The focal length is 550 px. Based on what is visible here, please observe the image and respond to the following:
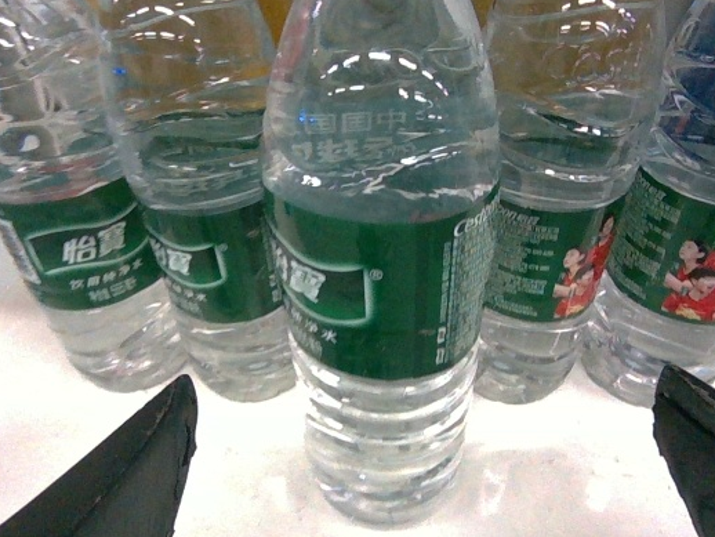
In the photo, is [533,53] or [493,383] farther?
[493,383]

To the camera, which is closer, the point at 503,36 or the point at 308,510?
the point at 503,36

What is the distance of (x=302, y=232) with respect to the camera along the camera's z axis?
0.129 meters

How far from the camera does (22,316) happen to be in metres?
0.327

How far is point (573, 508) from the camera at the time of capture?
224 mm

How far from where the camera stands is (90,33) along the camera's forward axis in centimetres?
18.5

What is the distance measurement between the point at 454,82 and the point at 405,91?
0.012 meters

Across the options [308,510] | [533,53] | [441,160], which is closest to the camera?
[441,160]

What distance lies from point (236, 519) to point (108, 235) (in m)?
0.126

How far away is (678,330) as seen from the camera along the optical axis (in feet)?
0.728

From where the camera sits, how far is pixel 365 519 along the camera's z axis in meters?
0.223

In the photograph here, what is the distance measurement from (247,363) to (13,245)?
0.348 ft

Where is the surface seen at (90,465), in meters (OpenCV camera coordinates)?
(-0.036, 0.027, 0.076)

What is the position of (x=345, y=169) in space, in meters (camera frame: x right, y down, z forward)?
(-0.002, -0.021, 0.120)

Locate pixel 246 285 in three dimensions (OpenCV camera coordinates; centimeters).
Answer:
(-4.3, 0.7, 21.7)

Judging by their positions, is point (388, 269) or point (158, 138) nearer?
point (388, 269)

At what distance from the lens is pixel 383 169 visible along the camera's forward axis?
0.119 meters

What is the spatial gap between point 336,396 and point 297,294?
40mm

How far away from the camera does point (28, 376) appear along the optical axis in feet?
0.956

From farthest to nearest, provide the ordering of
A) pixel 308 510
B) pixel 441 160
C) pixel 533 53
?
1. pixel 308 510
2. pixel 533 53
3. pixel 441 160

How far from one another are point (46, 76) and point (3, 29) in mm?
17

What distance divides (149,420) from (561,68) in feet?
0.492

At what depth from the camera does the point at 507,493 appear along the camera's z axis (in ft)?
0.758
